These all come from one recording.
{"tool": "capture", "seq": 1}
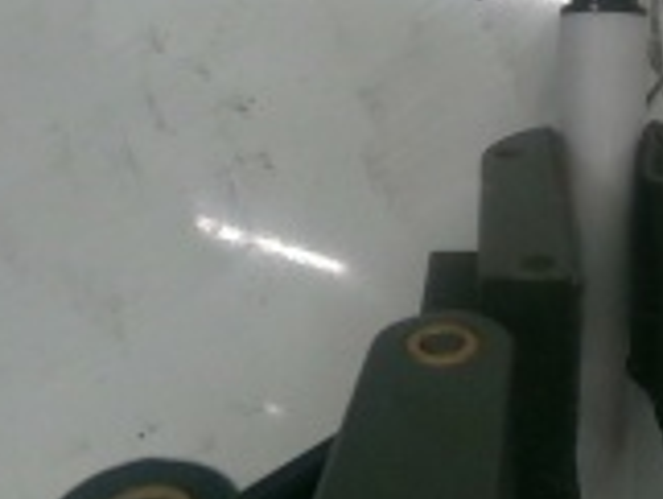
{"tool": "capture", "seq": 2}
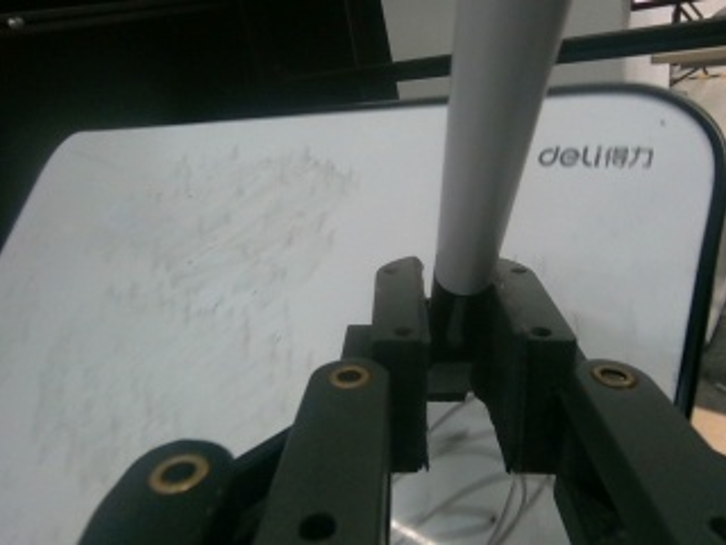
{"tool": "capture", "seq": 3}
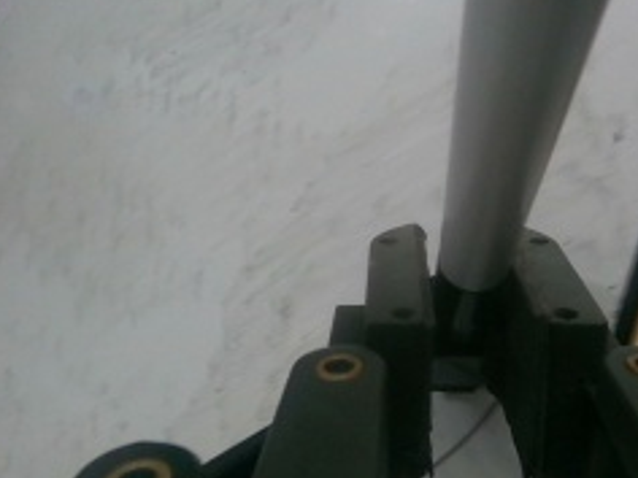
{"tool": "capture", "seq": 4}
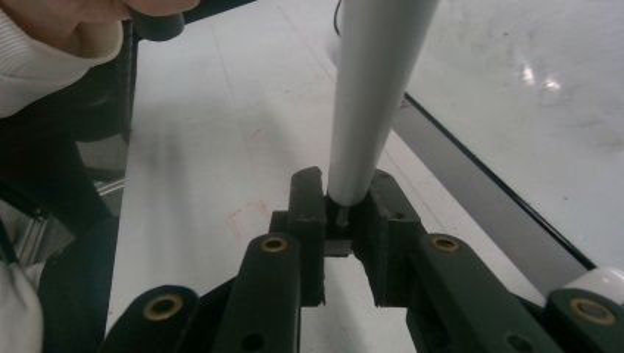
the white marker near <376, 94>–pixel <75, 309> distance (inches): 15.5
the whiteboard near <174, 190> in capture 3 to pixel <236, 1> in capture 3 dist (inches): 2.9
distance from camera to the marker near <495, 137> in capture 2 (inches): 2.3
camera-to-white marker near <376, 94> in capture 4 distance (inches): 2.1
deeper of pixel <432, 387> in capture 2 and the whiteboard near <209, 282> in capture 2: whiteboard near <209, 282> in capture 2
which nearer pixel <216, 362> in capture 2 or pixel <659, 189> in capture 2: pixel <659, 189> in capture 2
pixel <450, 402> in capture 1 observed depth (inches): 2.6
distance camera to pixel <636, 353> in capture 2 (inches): 4.1
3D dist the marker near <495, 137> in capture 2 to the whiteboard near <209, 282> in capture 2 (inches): 6.5
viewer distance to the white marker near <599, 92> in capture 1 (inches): 3.3
